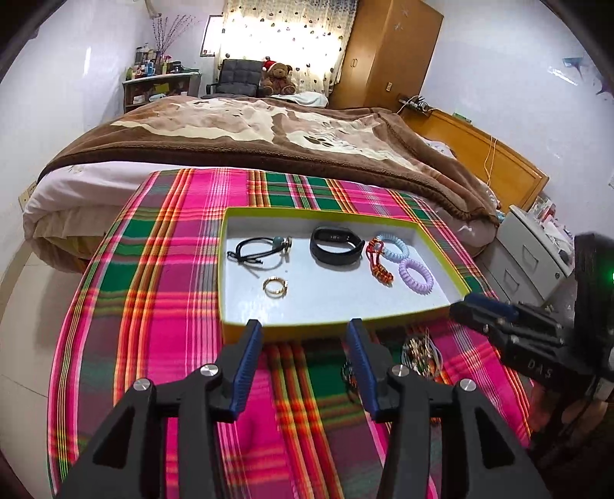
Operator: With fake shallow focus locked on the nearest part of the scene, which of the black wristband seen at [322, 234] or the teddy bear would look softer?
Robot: the teddy bear
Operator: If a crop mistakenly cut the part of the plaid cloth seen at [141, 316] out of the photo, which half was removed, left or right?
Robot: left
